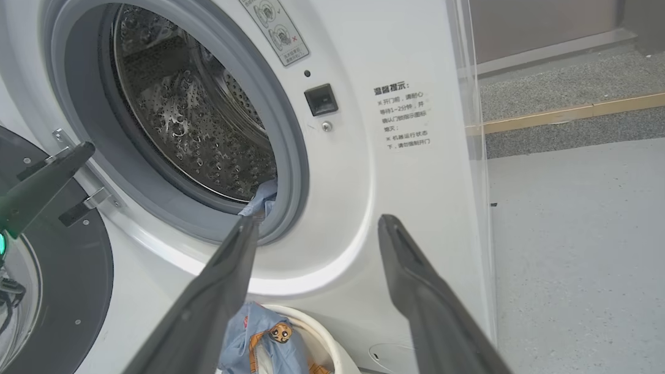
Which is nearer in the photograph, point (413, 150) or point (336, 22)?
point (336, 22)

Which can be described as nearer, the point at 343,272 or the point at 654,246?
the point at 343,272

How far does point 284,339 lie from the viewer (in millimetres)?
400

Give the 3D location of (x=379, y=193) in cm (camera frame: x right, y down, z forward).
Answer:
(3.9, 0.5, 25.2)

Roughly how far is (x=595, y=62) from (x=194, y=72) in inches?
43.78

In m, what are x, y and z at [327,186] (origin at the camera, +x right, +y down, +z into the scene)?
(-0.005, -0.001, 0.296)

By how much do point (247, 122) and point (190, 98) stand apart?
14.6cm

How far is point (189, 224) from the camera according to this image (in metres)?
0.44

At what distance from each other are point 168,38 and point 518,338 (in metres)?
0.83

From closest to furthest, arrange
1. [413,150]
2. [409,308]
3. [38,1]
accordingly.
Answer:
[409,308]
[413,150]
[38,1]

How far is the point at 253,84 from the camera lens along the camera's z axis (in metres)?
0.24

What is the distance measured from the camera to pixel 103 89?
15.05 inches

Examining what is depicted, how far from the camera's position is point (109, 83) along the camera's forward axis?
0.39 meters

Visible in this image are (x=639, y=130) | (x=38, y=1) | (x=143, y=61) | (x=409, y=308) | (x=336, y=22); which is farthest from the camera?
(x=639, y=130)

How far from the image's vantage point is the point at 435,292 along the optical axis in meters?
0.07

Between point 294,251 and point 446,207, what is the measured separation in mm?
214

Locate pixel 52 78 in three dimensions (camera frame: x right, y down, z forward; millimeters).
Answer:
(-329, -128, 326)

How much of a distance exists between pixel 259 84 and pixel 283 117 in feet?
0.11

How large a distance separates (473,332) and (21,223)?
0.860 feet

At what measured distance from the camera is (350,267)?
33.0 centimetres

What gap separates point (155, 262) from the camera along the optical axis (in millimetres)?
525

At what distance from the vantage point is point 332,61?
21.4 centimetres

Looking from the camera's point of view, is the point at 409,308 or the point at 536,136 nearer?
the point at 409,308
